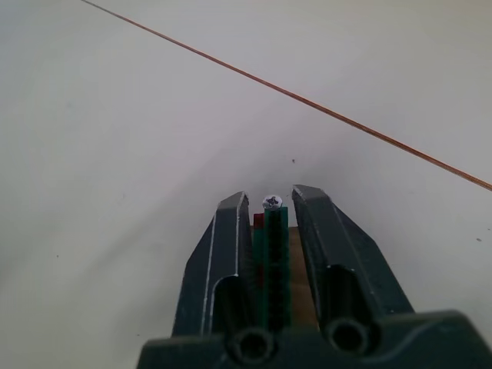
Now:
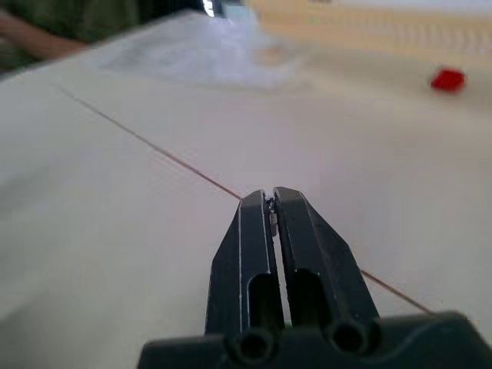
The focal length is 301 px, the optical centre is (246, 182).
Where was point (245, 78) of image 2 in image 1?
out of view
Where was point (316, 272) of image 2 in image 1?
on the gripper
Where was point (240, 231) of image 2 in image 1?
on the gripper
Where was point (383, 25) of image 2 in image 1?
out of view
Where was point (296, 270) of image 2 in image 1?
on the gripper
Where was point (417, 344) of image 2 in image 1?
on the gripper
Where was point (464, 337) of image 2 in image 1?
on the gripper
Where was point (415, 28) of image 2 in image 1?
out of view
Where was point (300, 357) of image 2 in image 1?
on the gripper
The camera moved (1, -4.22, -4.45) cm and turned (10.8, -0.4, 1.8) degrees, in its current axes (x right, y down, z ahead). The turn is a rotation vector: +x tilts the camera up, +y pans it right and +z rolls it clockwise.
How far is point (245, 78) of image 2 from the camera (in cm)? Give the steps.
Same point in image 1: out of view, so can't triangulate
Depth by eye ≈ 38.7 cm
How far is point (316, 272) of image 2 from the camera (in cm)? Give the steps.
Same point in image 1: it moves with the camera, so can't triangulate
Depth by eye ≈ 6.3 cm
